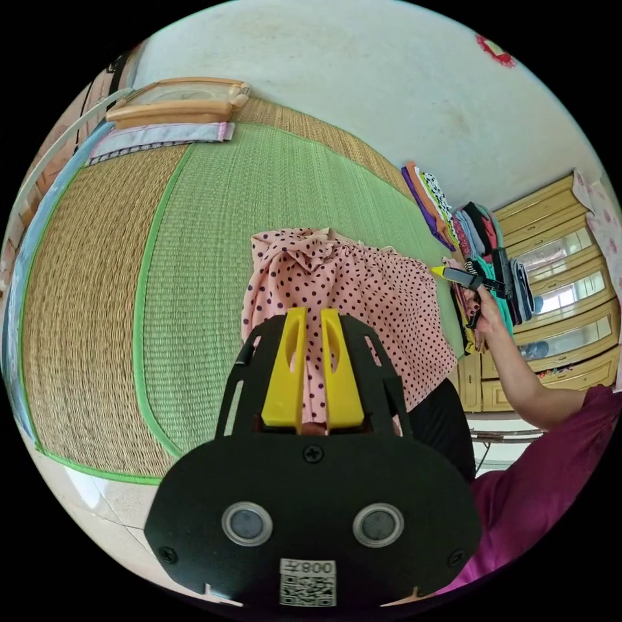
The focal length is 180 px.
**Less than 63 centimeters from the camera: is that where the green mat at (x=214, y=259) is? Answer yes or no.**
yes

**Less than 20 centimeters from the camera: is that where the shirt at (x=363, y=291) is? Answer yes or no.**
no

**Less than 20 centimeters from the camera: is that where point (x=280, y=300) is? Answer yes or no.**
no

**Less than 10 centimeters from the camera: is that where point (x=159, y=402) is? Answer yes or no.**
no

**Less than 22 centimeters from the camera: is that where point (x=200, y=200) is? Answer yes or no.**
no

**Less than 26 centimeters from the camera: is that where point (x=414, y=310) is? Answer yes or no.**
no

